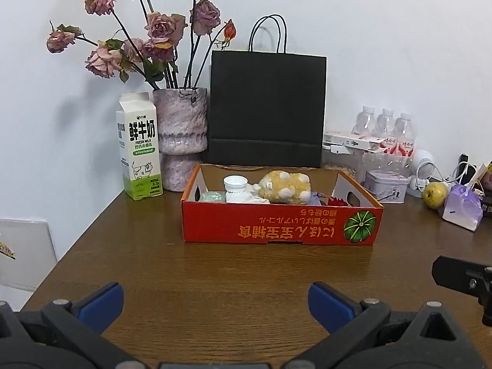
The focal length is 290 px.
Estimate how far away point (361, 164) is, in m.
0.68
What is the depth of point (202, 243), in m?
0.46
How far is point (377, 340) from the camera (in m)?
0.08
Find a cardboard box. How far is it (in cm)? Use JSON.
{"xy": [208, 222], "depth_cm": 44.1}
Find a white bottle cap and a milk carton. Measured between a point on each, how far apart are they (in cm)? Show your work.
White bottle cap: at (233, 184), depth ~ 49.4 cm
Milk carton: at (136, 121), depth ~ 56.9 cm
Gap in the image plane ~ 24.2 cm
Depth gap = 56.9 - 49.4 = 7.5 cm
Total distance = sqrt(gap in the image plane**2 + depth gap**2) = sqrt(24.2**2 + 7.5**2) = 25.3 cm
